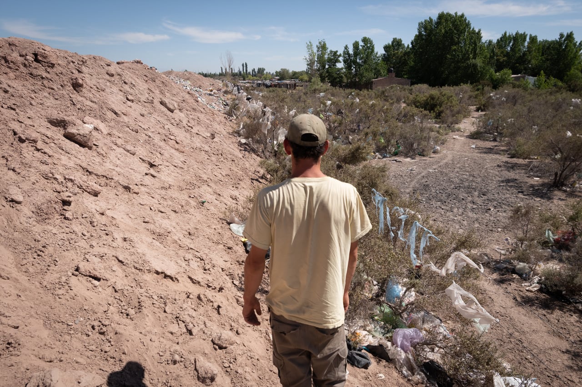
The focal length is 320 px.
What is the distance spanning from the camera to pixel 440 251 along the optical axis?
401 cm

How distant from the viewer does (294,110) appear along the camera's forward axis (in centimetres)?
1096

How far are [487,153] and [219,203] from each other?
33.3ft

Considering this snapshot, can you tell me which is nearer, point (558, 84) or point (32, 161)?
point (32, 161)

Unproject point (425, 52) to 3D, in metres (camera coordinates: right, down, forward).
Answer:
(15.83, -16.53, 38.06)

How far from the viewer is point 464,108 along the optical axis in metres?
18.6

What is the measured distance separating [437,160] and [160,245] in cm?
951

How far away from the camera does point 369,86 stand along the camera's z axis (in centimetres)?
3497

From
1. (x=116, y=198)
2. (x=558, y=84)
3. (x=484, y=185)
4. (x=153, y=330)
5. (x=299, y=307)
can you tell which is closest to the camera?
(x=299, y=307)

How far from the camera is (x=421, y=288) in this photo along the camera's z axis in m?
3.13

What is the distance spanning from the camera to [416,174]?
9.04 meters

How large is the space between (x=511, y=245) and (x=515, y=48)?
5203 centimetres

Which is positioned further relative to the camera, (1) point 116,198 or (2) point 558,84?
(2) point 558,84

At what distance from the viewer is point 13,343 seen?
179 cm

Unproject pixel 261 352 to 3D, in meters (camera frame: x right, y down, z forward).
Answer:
(-0.23, 1.25, 2.55)

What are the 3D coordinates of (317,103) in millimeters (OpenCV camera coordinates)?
(1207, -4168, 14969)

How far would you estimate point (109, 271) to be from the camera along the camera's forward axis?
2.52 m

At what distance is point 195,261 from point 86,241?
3.12ft

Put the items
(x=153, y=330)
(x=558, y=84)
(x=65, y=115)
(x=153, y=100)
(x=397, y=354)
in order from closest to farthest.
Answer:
1. (x=153, y=330)
2. (x=397, y=354)
3. (x=65, y=115)
4. (x=153, y=100)
5. (x=558, y=84)

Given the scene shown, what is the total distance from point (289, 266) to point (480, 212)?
21.0 ft

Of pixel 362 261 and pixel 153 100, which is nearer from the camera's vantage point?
pixel 362 261

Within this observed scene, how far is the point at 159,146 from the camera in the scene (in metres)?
5.06

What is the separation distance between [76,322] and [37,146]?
2.03 m
